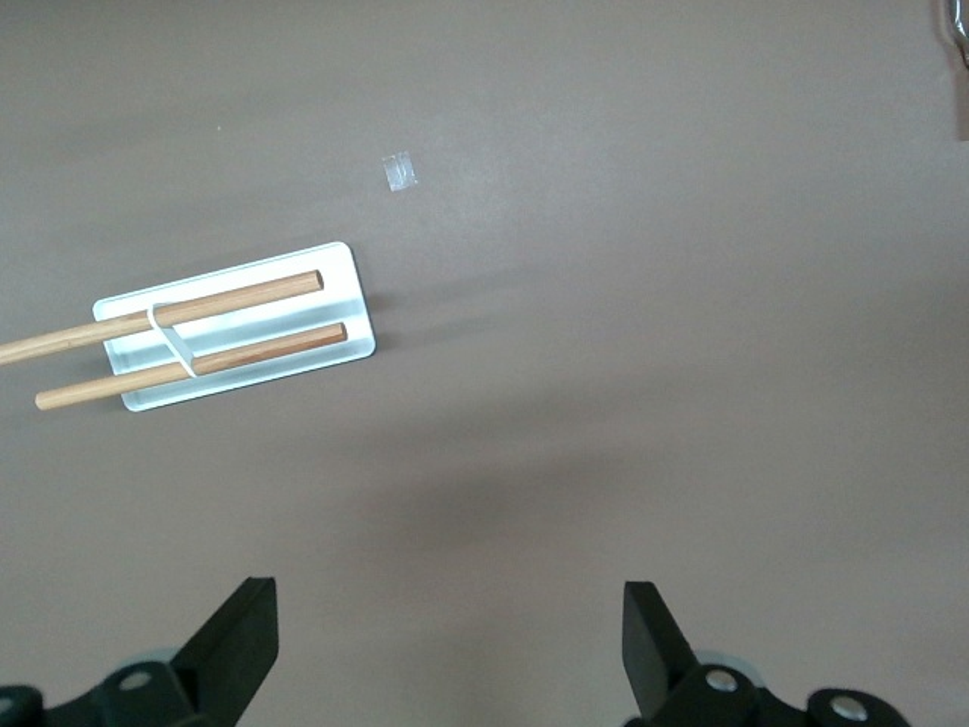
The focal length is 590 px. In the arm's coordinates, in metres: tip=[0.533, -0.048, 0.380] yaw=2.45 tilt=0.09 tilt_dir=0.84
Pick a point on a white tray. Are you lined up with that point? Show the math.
White tray: pixel (338, 303)
Spot straight below the gripper: (479, 362)
Gap right in the image ≈ -0.126 m
Gap up in the image ≈ 0.058 m
Image right, in the arm's axes = (cos(yaw), sin(yaw)) = (cos(2.45), sin(2.45)) = (-0.770, 0.638)
Image up, in the arm's axes = (-sin(yaw), cos(yaw)) = (-0.638, -0.770)
Move = gap right × image right + gap up × image up = -0.126 × (-0.770, 0.638) + 0.058 × (-0.638, -0.770) = (0.060, -0.125) m
New position = tip + move = (0.533, -0.048) + (0.060, -0.125) = (0.593, -0.173) m
Distance to move = √(0.060² + (-0.125)²) = 0.139 m
Lined up (within 0.02 m)? 0.139 ≥ 0.02, so no
